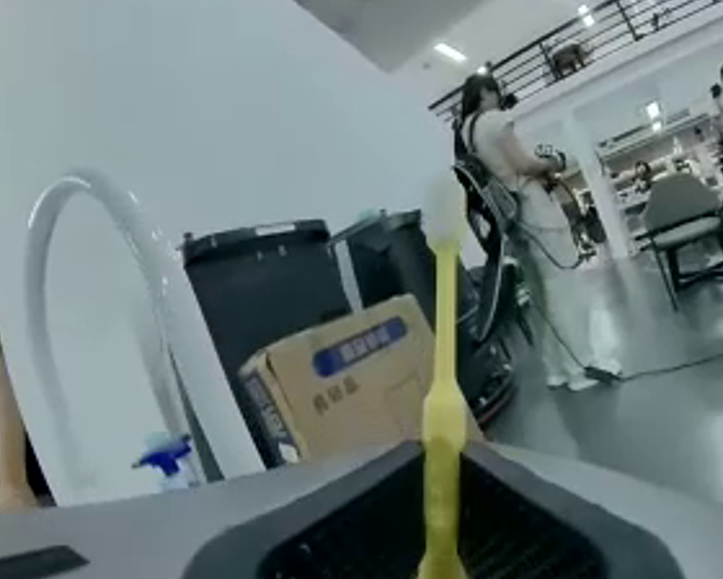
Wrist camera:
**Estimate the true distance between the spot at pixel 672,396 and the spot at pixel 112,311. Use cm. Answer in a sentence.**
They're about 171.2 centimetres apart.

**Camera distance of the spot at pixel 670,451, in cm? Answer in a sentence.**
It's about 89.6 centimetres away.

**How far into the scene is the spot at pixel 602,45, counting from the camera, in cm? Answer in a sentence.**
Its depth is about 398.3 centimetres.

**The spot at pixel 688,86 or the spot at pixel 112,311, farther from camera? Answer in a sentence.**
The spot at pixel 688,86 lies farther out.

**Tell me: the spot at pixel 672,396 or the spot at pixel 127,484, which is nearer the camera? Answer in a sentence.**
The spot at pixel 127,484 is nearer the lens.

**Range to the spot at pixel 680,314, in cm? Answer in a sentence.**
I'd estimate 183.2 centimetres.

